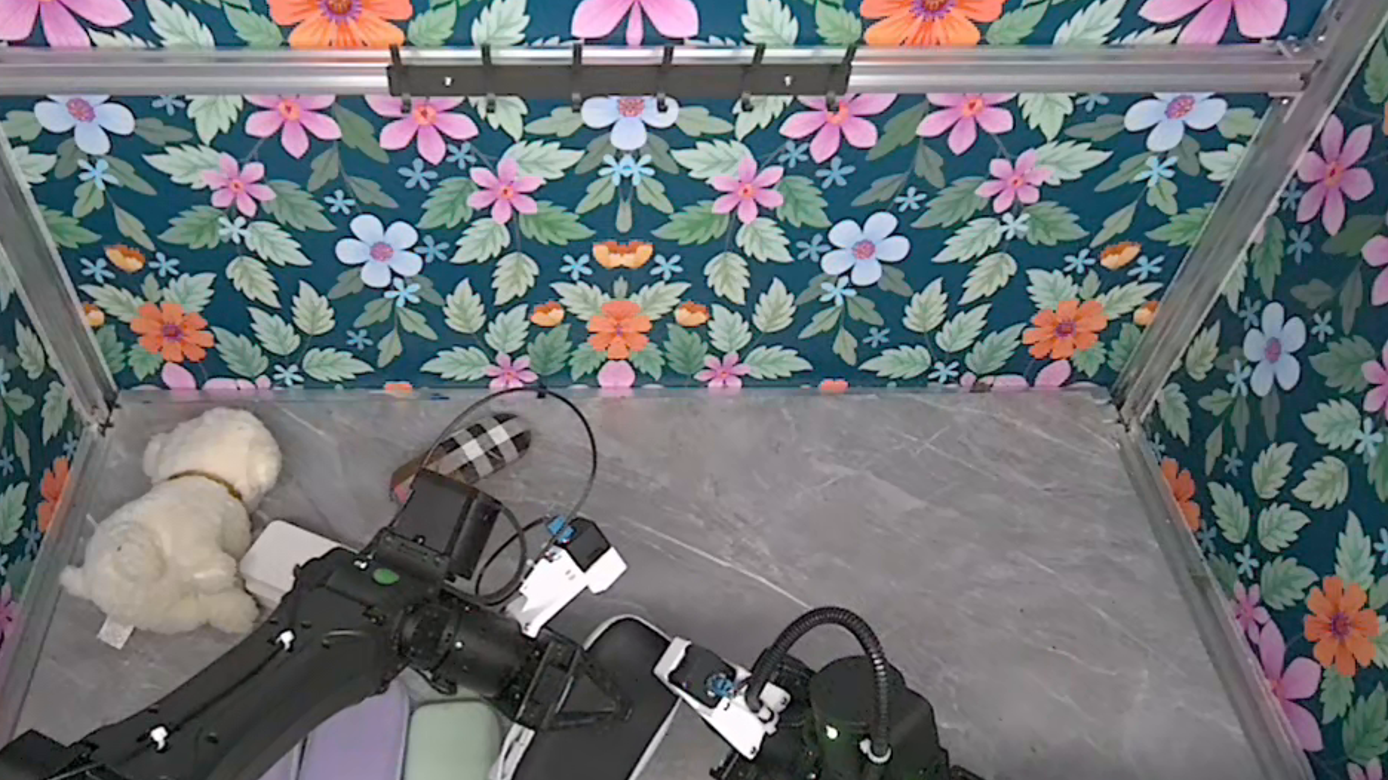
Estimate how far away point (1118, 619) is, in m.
1.051
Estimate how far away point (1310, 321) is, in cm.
99.3
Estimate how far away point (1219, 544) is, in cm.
112.6
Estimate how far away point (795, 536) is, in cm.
110.9
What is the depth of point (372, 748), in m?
0.917
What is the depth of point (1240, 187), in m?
1.038
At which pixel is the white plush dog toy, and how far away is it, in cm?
(175, 552), 98.9 cm
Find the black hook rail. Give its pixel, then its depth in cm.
(488, 83), 94.1 cm
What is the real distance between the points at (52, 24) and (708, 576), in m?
0.768
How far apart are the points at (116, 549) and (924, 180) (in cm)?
83.7
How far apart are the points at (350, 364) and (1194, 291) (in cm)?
90.9
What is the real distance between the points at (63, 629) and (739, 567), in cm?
65.5
